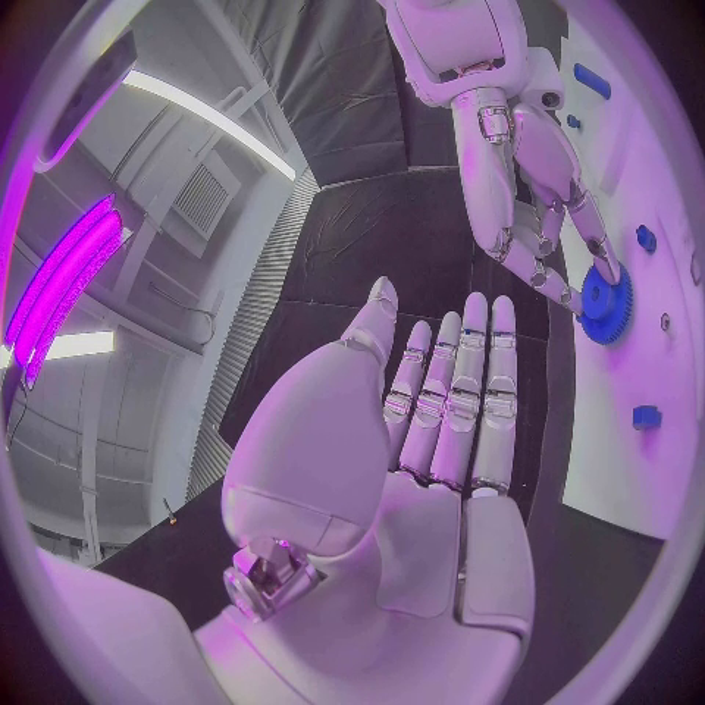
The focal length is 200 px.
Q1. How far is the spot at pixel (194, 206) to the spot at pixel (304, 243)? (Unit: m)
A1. 1.143 m

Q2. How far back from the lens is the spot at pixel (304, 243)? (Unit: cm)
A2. 113.0 cm

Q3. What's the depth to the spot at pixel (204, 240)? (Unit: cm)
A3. 138.0 cm

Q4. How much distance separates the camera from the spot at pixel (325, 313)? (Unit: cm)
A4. 88.5 cm

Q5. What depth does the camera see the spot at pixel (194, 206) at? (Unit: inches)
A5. 46.7 in

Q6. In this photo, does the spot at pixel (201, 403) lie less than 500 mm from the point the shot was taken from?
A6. No

